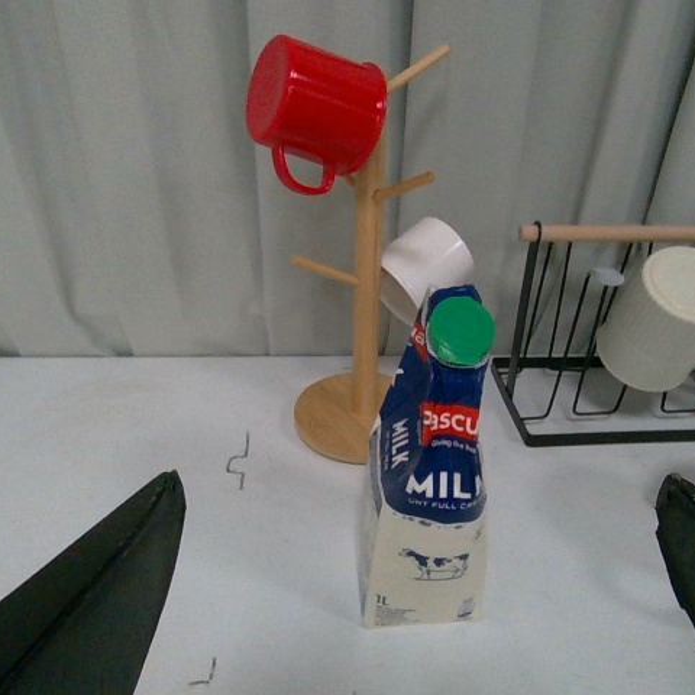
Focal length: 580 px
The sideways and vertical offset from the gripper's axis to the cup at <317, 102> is 1.3 inches left and 1.1 inches up.
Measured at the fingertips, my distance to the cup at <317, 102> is 11.9 inches.
